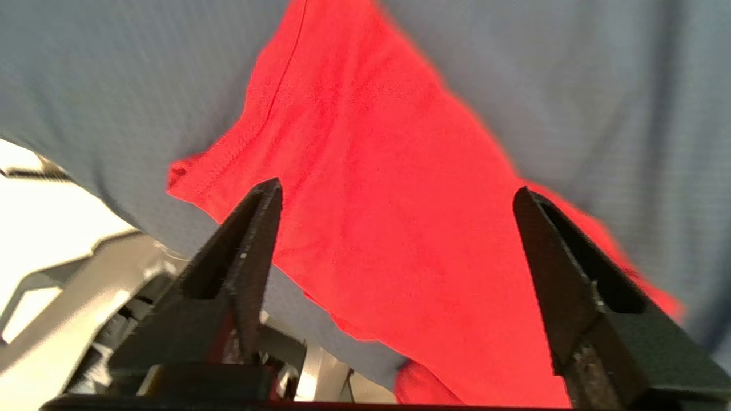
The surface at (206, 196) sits 218 mm from the camera.
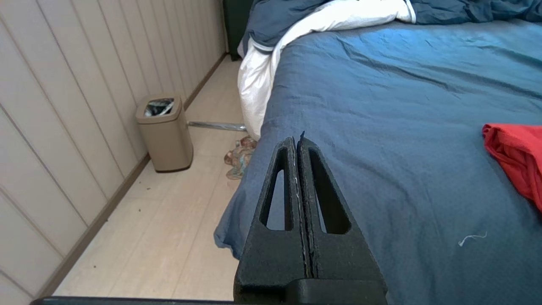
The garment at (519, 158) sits 367 mm from the camera.
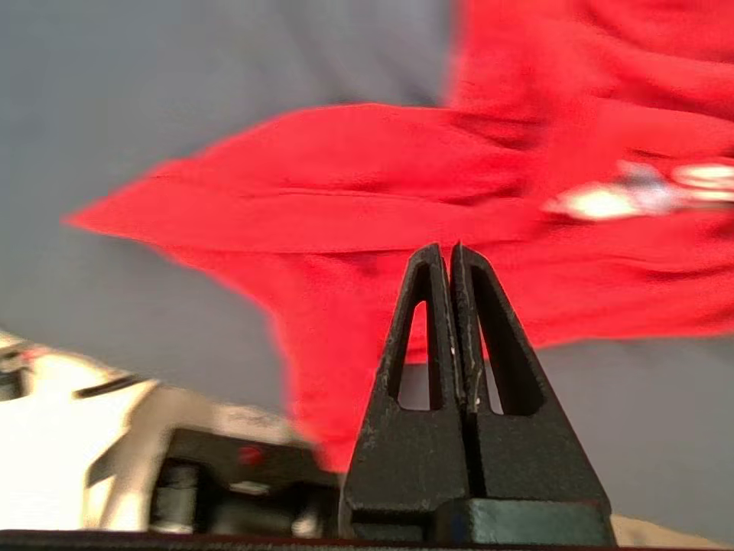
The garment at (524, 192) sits 291 mm from the camera.
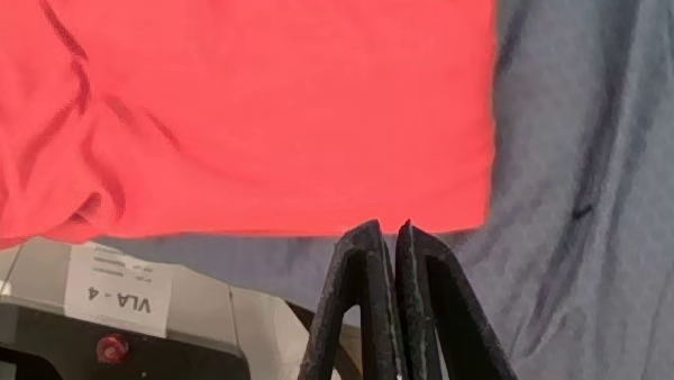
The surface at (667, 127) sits 292 mm from the camera.
